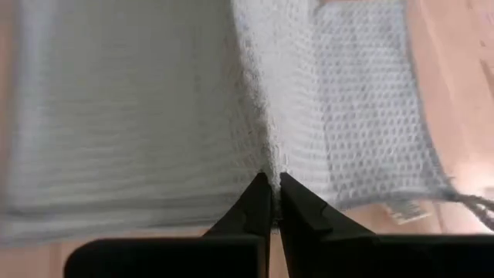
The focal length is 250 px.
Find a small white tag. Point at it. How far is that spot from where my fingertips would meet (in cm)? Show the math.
Where the fingertips would meet: pixel (276, 183), depth ~ 10.9 cm
Small white tag: pixel (404, 209), depth ~ 18.6 cm
Ahead = object depth - fingertip depth = 18.6 - 10.9 = 7.7 cm
Right of the fingertips ~ 10.3 cm
Down from the fingertips ~ 3.3 cm
Distance = sqrt(ahead**2 + right**2 + down**2) = sqrt(7.7**2 + 10.3**2 + 3.3**2) = 13.3 cm
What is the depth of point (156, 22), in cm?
18.5
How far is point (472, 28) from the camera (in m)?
0.237
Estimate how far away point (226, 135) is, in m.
0.175
